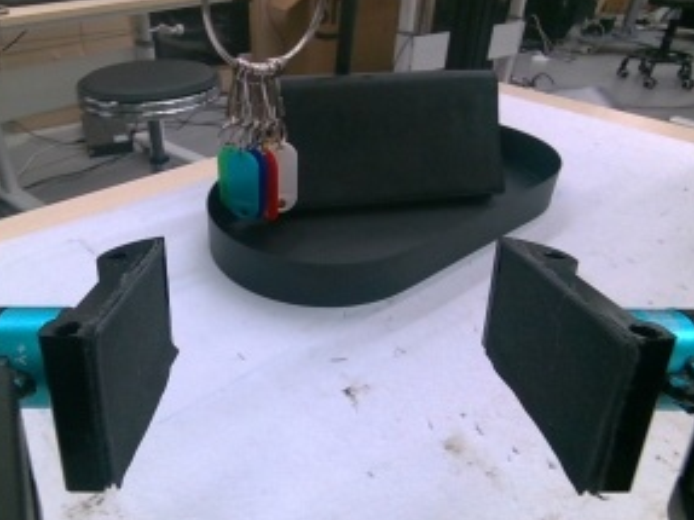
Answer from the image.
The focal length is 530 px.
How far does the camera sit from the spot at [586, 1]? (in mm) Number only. 3924
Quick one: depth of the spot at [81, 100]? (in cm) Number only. 104.7
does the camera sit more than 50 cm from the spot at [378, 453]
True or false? False
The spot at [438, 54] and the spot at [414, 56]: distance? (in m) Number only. 0.139
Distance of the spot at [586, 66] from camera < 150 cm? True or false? False
